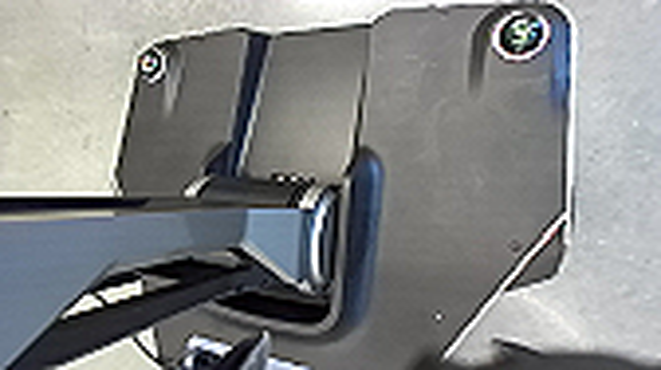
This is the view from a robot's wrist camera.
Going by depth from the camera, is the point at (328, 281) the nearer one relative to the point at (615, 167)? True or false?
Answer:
True
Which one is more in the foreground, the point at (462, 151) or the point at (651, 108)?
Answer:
point at (462, 151)
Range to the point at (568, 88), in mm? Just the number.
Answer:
366
